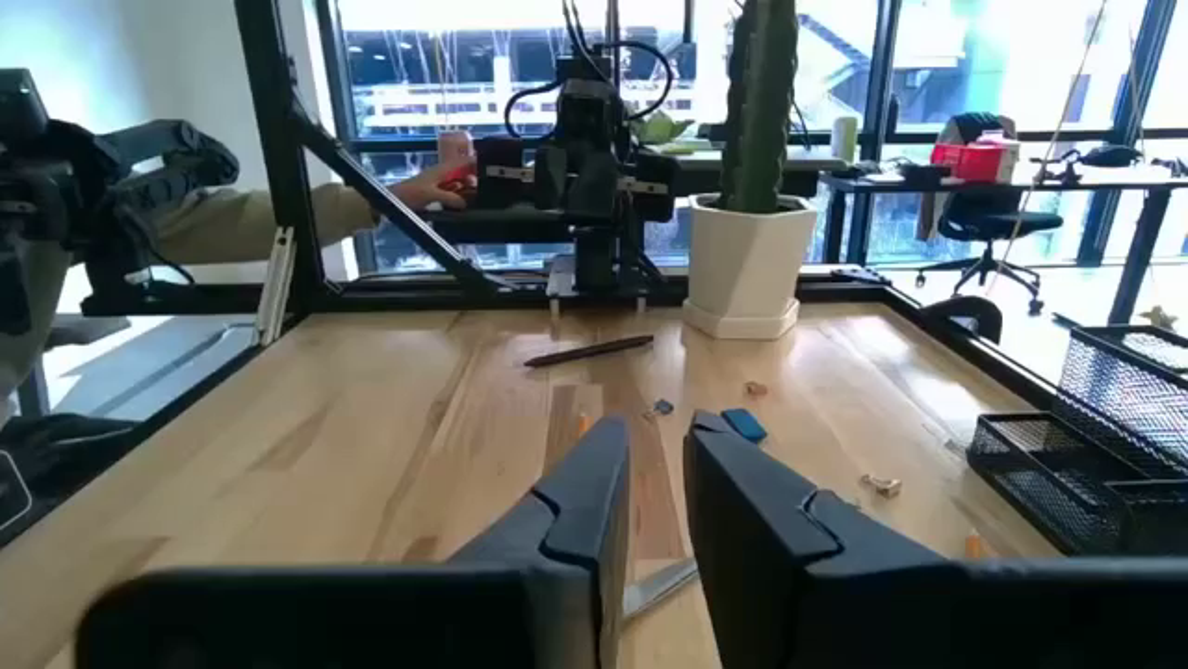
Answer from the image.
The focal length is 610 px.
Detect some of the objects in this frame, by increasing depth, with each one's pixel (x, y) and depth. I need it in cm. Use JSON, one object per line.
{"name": "small metal part", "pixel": [659, 586], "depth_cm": 32.2}
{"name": "black mesh basket", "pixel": [1083, 497], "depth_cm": 33.2}
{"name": "black mesh basket", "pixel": [1123, 387], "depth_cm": 37.6}
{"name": "green cactus", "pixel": [763, 56], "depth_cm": 58.8}
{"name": "white plant pot", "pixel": [743, 268], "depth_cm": 61.8}
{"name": "red box", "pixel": [968, 162], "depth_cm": 232.9}
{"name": "black desk", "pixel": [1157, 183], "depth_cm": 253.3}
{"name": "black office chair", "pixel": [988, 218], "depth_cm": 299.5}

